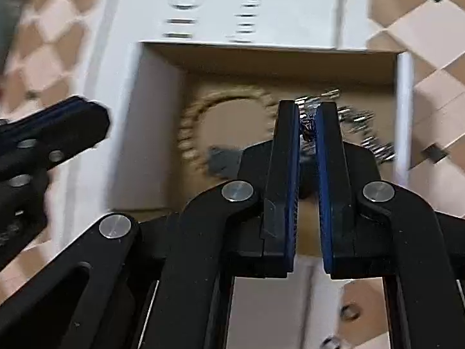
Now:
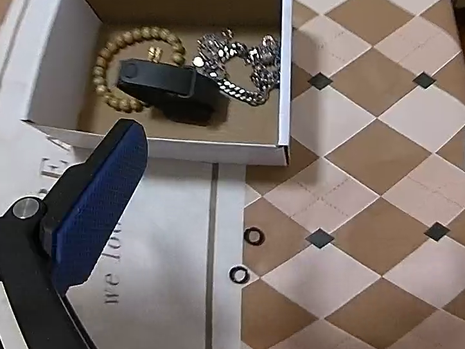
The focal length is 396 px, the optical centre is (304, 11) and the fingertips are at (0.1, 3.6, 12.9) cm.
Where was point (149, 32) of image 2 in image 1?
[240, 91]
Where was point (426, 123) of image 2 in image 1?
out of view
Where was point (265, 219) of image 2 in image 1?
[364, 297]
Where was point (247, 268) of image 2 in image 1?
[340, 339]
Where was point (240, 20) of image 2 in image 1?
[346, 79]
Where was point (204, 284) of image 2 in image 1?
out of view
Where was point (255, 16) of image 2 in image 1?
[363, 77]
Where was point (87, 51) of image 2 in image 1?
[171, 108]
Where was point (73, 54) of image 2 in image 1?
[155, 120]
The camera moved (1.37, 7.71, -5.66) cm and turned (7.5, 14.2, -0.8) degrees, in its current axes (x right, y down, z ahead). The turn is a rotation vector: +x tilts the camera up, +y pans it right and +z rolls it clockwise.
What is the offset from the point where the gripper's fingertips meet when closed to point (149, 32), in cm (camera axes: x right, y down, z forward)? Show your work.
Same point in image 1: (240, 91)
Lens distortion: small
Without the rotation = (240, 91) rotated by (-7.5, -14.2, 0.8) degrees = (126, 154)
Disparity in y = 154 - 32 = 122 px
Pixels from centre = 154 - 11 = 143 px
Depth = (focal length · move down - pixels from centre · move ahead) / disparity = (396 · 7.71 - 143 · (-5.66)) / 122 = (3053.16 - (-809.38)) / 122 = 3862.54 / 122 = 31.7 cm
Right of the camera ≈ -13.1 cm
Down from the camera ≈ 1.7 cm
From the fingertips = (right, down, depth) - fingertips = (-13.1, 1.7, 31.7) - (0.1, 3.6, 12.9) = (-13.2, -1.9, 18.8) cm
Between the fingers? no
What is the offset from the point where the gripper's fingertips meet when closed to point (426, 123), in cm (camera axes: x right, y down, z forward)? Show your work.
Same point in image 1: out of view, so can't triangulate
Depth by eye ≈ 28.8 cm
Right of the camera ≈ 9.5 cm
Down from the camera ≈ 8.6 cm
From the fingertips = (right, down, depth) - fingertips = (9.5, 8.6, 28.8) - (0.1, 3.6, 12.9) = (9.4, 5.0, 15.9) cm
Between the fingers? no
